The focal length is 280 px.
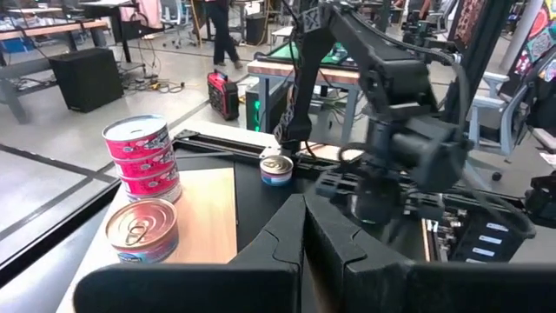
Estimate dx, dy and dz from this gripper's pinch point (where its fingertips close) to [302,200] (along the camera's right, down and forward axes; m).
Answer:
(-0.002, -0.005, -0.012)

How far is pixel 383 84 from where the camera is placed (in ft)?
1.128

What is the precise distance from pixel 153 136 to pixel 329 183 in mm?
267

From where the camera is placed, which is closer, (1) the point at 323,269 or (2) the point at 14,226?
(1) the point at 323,269

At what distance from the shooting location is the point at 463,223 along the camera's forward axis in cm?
69.6

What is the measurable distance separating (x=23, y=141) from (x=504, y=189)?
4149 mm

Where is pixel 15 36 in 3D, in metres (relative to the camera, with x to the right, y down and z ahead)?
(-2.563, -1.179, 2.703)

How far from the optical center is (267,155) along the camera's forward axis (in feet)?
2.686

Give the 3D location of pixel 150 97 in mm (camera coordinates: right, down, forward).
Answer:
(-1647, -777, 3573)

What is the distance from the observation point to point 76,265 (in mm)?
520

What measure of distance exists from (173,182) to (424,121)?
0.359 meters

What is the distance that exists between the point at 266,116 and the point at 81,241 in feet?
5.244

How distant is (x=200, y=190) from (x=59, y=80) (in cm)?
350.3

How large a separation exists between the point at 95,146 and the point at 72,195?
0.713m

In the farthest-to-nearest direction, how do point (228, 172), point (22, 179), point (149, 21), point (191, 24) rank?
point (191, 24)
point (149, 21)
point (22, 179)
point (228, 172)

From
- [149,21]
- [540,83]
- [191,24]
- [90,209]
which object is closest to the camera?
[90,209]

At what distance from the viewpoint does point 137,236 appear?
339 mm

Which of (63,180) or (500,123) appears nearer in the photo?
(500,123)

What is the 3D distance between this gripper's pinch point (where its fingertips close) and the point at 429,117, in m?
0.290

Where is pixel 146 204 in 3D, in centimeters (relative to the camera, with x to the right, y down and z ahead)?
(-18.4, 6.3, 38.6)

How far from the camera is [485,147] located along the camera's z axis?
1807 mm

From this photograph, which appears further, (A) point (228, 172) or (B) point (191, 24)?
(B) point (191, 24)

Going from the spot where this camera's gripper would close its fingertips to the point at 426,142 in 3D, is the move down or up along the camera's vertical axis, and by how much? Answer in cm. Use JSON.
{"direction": "up", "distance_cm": 3.7}

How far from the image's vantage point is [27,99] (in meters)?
3.411

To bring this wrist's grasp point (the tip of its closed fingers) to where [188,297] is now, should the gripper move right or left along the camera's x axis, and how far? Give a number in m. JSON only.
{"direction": "left", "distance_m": 0.021}

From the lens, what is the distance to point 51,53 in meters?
3.352

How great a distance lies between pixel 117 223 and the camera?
35.3 cm
